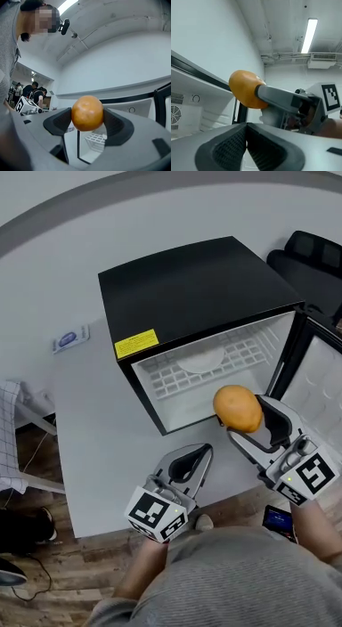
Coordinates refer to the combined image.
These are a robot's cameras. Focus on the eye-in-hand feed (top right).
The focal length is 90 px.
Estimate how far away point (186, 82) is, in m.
0.267
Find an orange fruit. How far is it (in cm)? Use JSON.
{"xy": [245, 90], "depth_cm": 15.2}
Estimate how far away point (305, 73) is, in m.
3.369
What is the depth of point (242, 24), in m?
2.032
